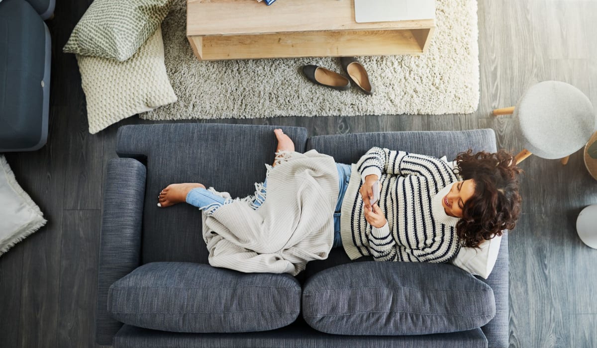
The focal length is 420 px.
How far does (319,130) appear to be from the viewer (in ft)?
7.09

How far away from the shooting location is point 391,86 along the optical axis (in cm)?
216

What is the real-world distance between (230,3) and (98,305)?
4.40ft

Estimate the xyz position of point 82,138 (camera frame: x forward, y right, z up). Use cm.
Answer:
(220, -114, 19)

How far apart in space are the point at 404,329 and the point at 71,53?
218cm

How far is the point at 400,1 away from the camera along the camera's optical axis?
5.82 ft

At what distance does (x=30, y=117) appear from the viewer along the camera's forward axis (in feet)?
6.24

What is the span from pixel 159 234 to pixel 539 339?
181 centimetres

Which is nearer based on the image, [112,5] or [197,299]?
[197,299]

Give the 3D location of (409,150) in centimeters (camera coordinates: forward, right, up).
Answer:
(167, 45, 9)

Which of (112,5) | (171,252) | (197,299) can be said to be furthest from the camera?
(112,5)

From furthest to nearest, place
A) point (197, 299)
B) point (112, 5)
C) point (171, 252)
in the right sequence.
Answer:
point (112, 5) > point (171, 252) > point (197, 299)

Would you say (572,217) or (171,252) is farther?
(572,217)

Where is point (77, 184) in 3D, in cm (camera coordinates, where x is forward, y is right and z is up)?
(216, -115, -5)

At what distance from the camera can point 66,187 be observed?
7.08 feet

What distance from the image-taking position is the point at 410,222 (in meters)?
1.53

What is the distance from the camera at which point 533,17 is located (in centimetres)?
223

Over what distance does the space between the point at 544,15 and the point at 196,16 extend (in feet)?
5.99

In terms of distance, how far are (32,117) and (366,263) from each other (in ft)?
5.40

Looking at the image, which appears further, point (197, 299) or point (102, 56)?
point (102, 56)

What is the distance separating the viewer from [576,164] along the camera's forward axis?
2.11m

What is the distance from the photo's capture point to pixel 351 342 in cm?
137

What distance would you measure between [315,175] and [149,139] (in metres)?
0.70
